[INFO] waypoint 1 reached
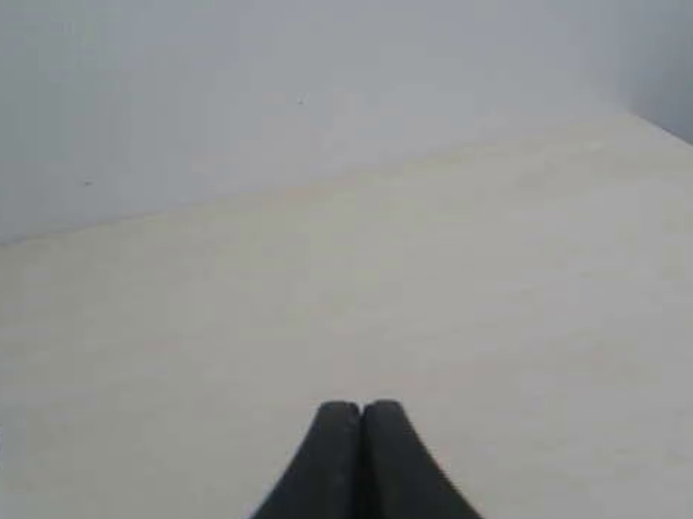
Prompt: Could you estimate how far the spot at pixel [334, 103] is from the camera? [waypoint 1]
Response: 732mm

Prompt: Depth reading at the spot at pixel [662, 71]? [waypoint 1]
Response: 770mm

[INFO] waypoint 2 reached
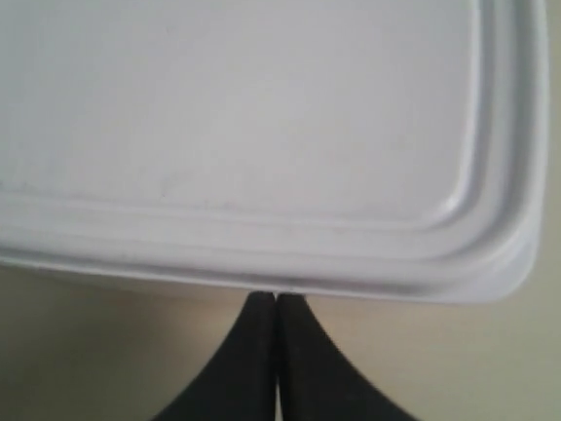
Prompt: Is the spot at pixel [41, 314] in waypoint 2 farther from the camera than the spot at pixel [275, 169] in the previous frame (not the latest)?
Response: no

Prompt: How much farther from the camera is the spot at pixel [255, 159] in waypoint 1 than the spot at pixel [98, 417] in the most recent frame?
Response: 576mm

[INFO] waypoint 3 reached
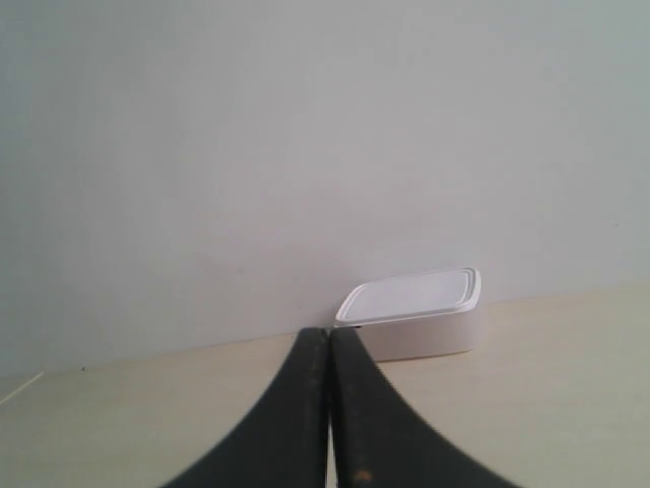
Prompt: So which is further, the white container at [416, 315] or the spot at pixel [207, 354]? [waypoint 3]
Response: the spot at pixel [207, 354]

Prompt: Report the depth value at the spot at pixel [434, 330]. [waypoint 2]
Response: 165mm

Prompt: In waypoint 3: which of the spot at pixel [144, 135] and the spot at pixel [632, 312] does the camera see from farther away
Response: the spot at pixel [144, 135]

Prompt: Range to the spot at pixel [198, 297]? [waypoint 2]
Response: 182mm

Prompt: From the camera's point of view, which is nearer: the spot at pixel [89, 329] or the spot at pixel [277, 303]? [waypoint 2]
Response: the spot at pixel [277, 303]

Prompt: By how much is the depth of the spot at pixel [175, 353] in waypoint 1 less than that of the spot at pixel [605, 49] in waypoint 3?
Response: 104mm

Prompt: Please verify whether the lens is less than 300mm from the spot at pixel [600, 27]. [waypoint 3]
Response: no

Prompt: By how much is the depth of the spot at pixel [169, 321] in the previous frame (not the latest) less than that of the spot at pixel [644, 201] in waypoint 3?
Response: 474mm

